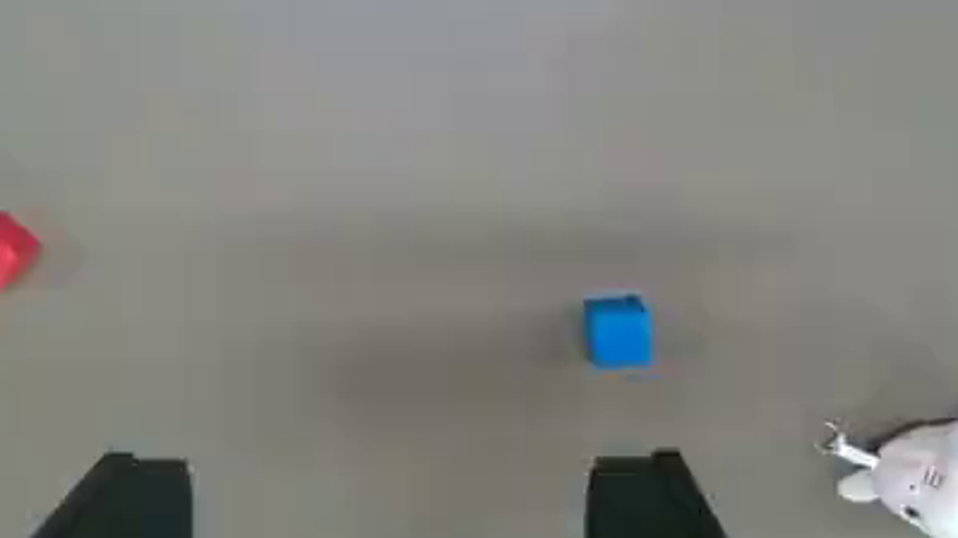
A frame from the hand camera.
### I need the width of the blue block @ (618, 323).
My estimate is 1.6 in.

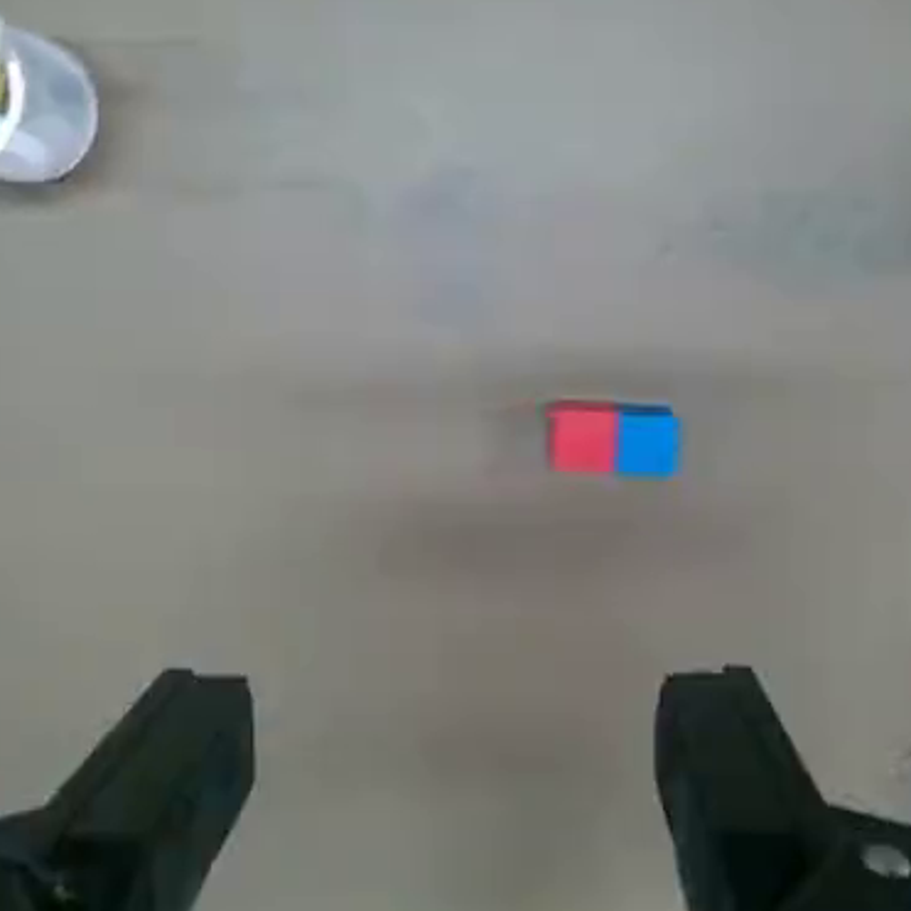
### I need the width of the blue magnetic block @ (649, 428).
My estimate is 1.4 in.

